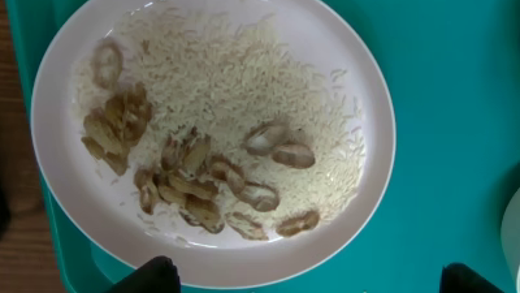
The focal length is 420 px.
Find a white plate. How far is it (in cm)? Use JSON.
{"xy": [233, 263], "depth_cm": 26.2}
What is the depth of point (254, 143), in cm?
22.4
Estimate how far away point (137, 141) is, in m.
0.223
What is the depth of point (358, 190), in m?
0.249
